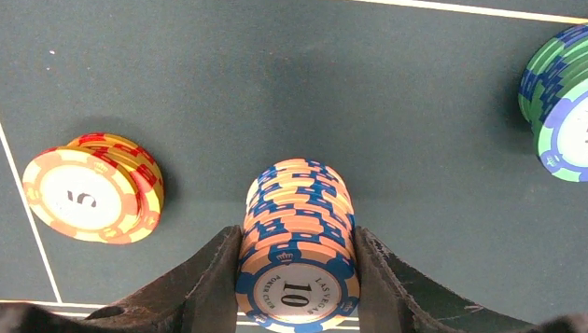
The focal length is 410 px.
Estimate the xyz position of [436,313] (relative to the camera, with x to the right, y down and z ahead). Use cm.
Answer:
(2.6, 2.7, 7.1)

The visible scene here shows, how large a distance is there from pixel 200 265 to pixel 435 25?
0.103 metres

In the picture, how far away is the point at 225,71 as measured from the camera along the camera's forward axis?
0.457 feet

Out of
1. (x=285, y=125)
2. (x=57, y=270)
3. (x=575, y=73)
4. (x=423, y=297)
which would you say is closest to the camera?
(x=423, y=297)

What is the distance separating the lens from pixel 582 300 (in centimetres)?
19.8

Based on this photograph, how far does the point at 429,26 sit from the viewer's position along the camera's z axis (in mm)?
131

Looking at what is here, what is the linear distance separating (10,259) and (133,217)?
0.081 m

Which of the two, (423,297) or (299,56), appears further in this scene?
(299,56)

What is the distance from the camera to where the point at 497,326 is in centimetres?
6.1

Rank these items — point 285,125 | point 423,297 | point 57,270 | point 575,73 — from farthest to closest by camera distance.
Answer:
point 57,270
point 285,125
point 575,73
point 423,297

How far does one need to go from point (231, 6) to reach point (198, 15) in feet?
0.036

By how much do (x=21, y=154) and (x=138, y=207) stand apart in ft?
0.169

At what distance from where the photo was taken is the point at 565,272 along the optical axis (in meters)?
0.188

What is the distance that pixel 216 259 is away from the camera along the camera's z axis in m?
0.107

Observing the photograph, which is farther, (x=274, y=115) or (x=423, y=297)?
(x=274, y=115)

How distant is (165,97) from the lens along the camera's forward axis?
0.473 feet

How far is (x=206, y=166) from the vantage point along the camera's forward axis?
0.158 m

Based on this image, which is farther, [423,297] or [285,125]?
[285,125]

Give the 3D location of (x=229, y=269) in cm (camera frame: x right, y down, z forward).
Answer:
(-1.8, 2.9, 11.2)

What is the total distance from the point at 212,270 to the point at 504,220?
0.133 meters

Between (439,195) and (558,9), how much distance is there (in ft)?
0.249

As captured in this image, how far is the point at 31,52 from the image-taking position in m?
0.136

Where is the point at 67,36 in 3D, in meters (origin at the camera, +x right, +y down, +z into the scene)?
(-0.073, -0.042, 0.134)
